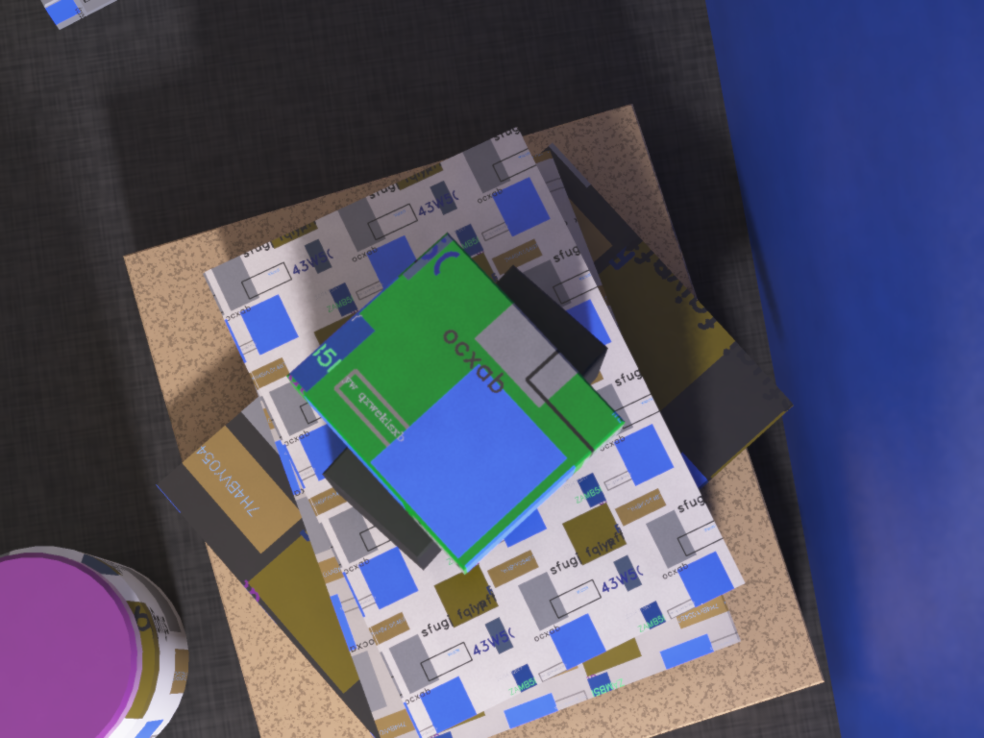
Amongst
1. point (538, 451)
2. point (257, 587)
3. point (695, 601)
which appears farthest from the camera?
point (257, 587)

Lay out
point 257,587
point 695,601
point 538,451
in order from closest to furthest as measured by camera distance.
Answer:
point 538,451, point 695,601, point 257,587

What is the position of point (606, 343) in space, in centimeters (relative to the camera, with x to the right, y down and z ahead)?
(4.4, -1.0, 72.7)

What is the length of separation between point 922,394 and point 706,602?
180 mm

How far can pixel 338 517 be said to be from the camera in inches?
28.18

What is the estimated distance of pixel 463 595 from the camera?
712 mm

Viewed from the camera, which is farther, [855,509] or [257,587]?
[257,587]

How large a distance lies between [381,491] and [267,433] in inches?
5.68

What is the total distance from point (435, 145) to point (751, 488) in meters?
0.212

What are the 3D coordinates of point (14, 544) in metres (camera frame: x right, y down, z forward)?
(-0.208, 0.076, 0.834)

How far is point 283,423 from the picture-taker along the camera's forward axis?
28.40 inches

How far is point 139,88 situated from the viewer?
867mm

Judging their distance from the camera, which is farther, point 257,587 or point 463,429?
point 257,587

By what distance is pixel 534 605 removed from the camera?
711 mm

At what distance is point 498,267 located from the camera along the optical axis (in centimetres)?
73.1

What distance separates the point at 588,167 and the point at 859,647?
230mm

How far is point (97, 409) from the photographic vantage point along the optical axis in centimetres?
84.4

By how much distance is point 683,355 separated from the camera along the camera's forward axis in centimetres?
78.9

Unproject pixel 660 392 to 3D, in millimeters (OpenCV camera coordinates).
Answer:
(69, 10, 786)

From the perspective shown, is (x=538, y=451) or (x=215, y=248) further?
(x=215, y=248)

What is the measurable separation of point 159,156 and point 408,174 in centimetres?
12.4

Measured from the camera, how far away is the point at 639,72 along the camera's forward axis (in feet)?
2.851
